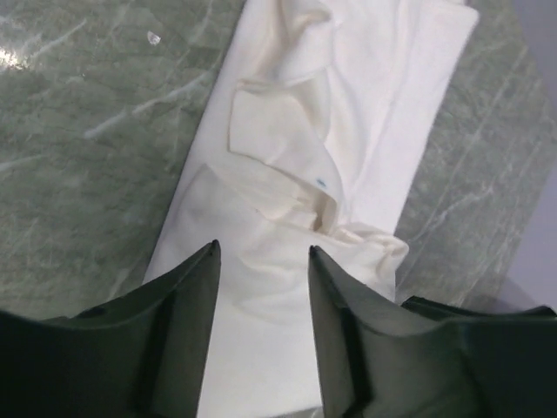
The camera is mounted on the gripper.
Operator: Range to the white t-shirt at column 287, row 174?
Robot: About 10.3 inches from the camera.
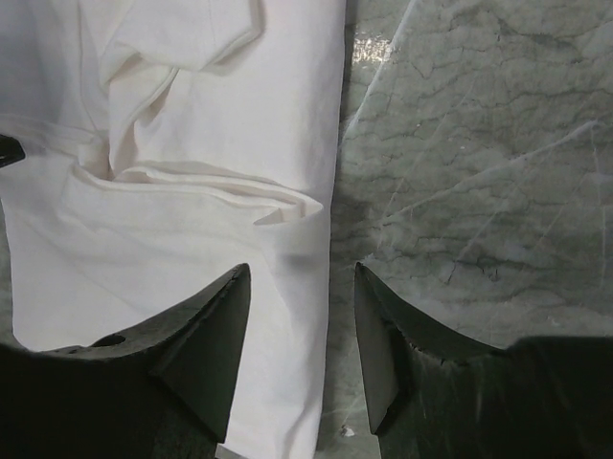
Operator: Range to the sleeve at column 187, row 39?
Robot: About 6.7 inches from the camera.
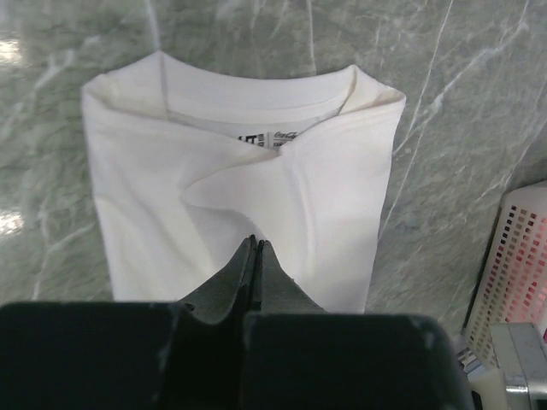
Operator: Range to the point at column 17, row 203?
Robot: About 7.2 inches from the camera.
